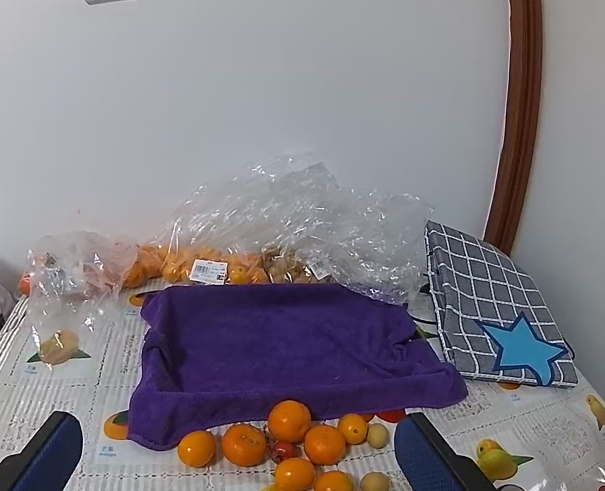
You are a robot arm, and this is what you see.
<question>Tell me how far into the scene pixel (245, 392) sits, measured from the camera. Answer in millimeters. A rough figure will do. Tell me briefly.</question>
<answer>Seen from the camera, pixel (245, 392) lies at a depth of 343mm.</answer>
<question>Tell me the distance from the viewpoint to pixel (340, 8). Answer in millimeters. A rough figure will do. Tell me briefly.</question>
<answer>In this image, the depth of pixel (340, 8) is roughly 575mm.</answer>
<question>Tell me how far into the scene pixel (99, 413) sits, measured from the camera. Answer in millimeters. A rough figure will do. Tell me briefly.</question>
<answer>From the lens, pixel (99, 413) is about 320mm away.</answer>
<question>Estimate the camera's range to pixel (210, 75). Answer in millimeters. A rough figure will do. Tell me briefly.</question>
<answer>Pixel (210, 75) lies at roughly 572mm from the camera.</answer>
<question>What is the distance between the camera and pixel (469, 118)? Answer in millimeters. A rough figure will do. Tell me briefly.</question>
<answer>The camera is separated from pixel (469, 118) by 718mm.</answer>
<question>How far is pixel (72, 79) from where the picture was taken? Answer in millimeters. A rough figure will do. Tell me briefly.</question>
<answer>Measured from the camera, pixel (72, 79) is 503mm away.</answer>
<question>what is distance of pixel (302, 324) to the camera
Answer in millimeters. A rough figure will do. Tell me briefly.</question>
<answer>The estimated depth of pixel (302, 324) from the camera is 512mm.</answer>
